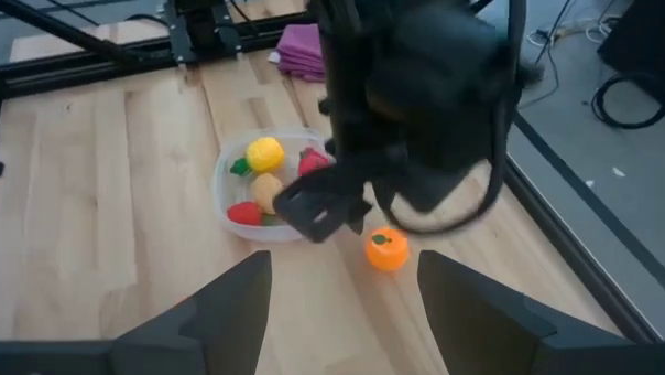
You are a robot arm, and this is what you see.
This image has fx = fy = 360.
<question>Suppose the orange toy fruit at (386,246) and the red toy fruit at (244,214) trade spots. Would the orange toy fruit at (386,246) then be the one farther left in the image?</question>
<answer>yes</answer>
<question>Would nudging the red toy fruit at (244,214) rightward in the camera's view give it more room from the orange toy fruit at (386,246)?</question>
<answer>no</answer>
